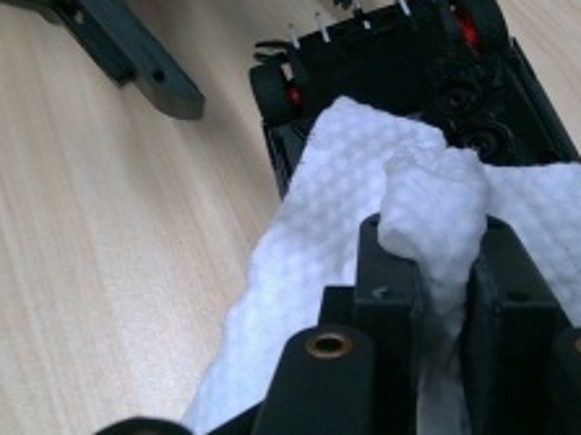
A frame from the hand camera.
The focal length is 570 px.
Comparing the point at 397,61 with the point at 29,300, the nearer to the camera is the point at 397,61.
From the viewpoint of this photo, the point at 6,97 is 22.2 centimeters away.
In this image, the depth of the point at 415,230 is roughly 8.2 centimeters.
